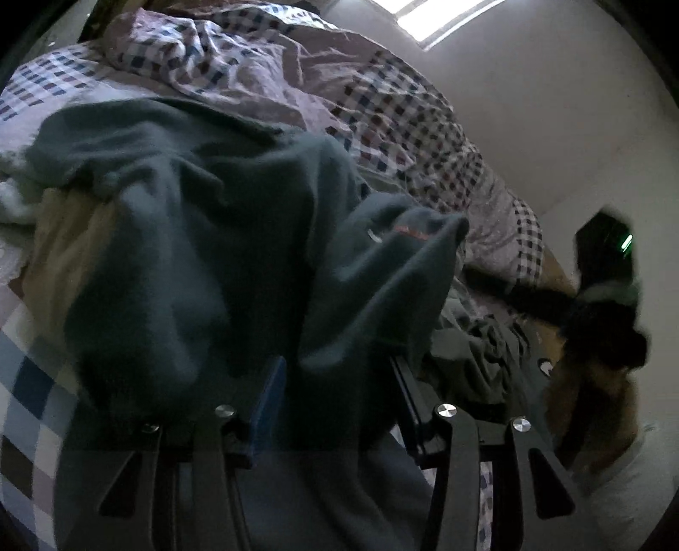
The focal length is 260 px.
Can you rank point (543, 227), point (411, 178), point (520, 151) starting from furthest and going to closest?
point (543, 227)
point (520, 151)
point (411, 178)

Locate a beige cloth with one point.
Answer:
(60,237)

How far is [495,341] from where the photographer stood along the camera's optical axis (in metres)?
0.37

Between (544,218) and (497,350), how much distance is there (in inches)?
55.85

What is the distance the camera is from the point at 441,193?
62.8 centimetres

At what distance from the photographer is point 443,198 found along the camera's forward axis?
63.2cm

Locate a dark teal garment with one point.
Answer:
(204,237)

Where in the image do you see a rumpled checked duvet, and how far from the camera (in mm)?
(382, 106), 505 mm

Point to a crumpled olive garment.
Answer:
(488, 352)

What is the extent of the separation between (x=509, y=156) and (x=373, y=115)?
0.96 m

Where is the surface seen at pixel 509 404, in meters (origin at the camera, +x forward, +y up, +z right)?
(0.311, -0.172, 0.270)

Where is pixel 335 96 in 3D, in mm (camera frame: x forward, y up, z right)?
(457, 438, 1)

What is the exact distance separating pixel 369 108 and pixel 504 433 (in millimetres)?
643

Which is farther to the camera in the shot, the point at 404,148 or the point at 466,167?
the point at 466,167

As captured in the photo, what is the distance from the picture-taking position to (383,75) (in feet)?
1.63

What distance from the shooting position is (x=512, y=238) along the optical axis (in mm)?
720

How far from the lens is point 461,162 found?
691 millimetres

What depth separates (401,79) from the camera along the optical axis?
0.52 m

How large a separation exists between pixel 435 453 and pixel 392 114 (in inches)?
27.03

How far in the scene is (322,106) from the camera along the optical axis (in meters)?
0.43

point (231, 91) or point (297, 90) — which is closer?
point (231, 91)
